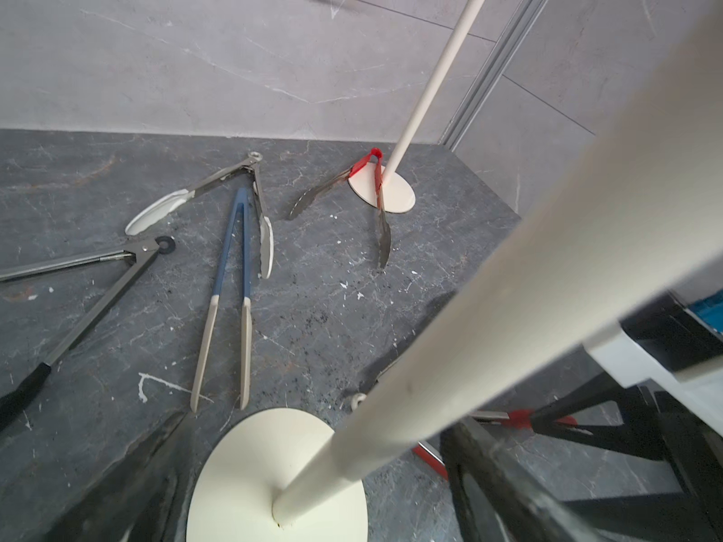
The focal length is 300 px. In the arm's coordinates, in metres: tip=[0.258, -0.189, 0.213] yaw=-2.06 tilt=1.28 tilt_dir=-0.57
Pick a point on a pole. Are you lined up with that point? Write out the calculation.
Pole: pixel (617, 219)
Where the gripper would land if lowered straight down: (248, 522)
Offset right in the picture ≈ 0.015 m
Offset up in the picture ≈ -0.003 m
Picture right, in the arm's axes = (cos(yaw), sin(yaw)) = (cos(-2.06), sin(-2.06)) = (-0.470, -0.883)
Picture up, in the arm's axes = (-sin(yaw), cos(yaw)) = (0.883, -0.470)
Move = offset right * picture right + offset up * picture up = 0.015 * (-0.470, -0.883) + (-0.003) * (0.883, -0.470) = (-0.010, -0.012) m
Goal = tip + move = (0.258, -0.189) + (-0.010, -0.012) = (0.248, -0.201) m
Distance to move = sqrt((-0.010)^2 + (-0.012)^2) = 0.016 m
Lined up (within 0.02 m)? 0.016 < 0.02, so yes
